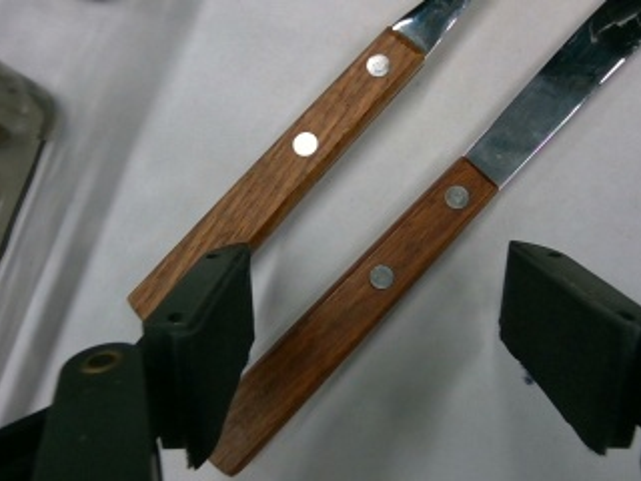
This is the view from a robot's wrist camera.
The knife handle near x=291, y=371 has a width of 0.5 inches.
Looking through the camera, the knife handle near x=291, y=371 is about 4.2 inches away.
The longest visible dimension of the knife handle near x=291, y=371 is 3.8 inches.
